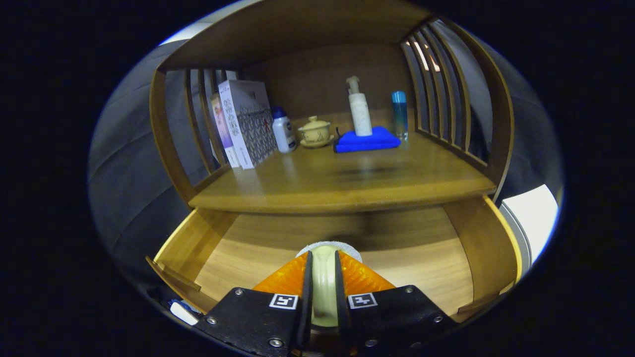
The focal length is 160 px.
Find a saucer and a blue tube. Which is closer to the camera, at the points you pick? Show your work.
Saucer: at (316, 144), depth ≈ 37.7 cm
Blue tube: at (400, 113), depth ≈ 32.4 cm
Compare the depths: 32.4 < 37.7
Closer: blue tube
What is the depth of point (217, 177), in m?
0.338
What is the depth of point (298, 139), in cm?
47.0
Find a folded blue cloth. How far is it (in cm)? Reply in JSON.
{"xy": [367, 140], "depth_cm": 31.7}
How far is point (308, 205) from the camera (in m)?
0.182
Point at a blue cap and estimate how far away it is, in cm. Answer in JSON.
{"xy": [278, 113], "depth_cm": 34.4}
